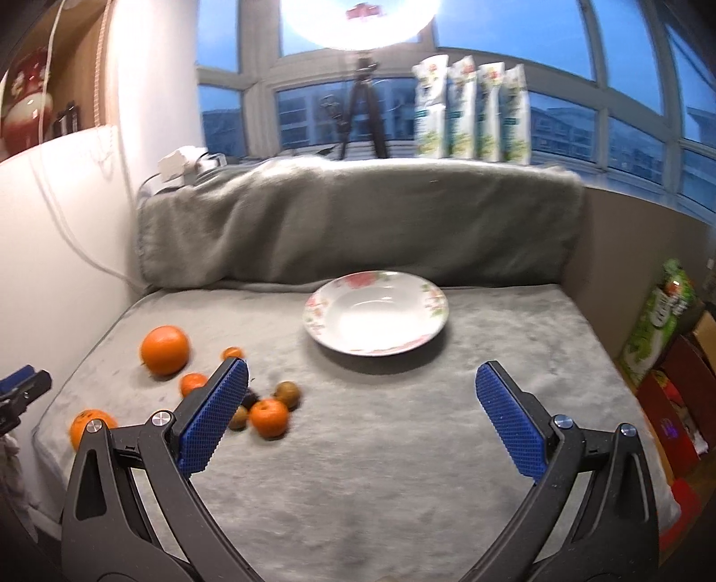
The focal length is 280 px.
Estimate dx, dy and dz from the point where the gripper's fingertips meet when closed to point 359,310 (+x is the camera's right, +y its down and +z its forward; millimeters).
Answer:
(-2, 2, 253)

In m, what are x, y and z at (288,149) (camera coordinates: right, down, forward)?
(-0.314, -0.583, 1.082)

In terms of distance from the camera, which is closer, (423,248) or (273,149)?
(423,248)

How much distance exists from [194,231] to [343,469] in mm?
443

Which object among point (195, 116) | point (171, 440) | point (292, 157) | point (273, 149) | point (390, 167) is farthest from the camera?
point (273, 149)

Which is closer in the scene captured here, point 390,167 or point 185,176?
point 390,167

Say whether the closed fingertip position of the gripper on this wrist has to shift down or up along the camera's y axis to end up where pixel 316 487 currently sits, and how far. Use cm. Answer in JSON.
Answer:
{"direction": "down", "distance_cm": 12.9}

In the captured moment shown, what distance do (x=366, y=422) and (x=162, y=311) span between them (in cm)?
42.3

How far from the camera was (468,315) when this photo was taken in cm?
35.9

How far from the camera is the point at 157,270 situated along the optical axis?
17.32 inches

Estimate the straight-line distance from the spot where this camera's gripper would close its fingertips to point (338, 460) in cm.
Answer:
13.6

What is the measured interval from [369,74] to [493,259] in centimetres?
37.8

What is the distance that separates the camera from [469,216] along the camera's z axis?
1.225ft

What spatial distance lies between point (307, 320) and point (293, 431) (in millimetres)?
141

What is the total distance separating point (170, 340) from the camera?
0.286 metres

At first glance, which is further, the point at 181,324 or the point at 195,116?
the point at 195,116

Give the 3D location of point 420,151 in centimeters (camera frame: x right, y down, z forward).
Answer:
(12.4, -26.8, 50.7)

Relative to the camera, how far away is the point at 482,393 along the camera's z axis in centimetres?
10.3

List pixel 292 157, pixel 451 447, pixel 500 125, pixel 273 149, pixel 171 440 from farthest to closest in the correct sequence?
pixel 273 149, pixel 500 125, pixel 292 157, pixel 451 447, pixel 171 440

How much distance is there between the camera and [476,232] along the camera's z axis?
0.382m

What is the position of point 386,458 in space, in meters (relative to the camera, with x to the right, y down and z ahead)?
(0.023, 0.148, 0.198)

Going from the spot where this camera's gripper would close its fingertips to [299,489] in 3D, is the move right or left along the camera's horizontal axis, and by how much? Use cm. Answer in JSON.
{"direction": "left", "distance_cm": 5.1}

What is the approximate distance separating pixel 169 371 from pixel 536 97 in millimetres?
1501

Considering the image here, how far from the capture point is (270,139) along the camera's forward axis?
1.024m

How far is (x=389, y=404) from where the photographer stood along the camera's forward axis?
25.1 cm

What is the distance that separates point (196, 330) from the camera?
0.370m

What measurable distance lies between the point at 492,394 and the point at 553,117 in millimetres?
1387
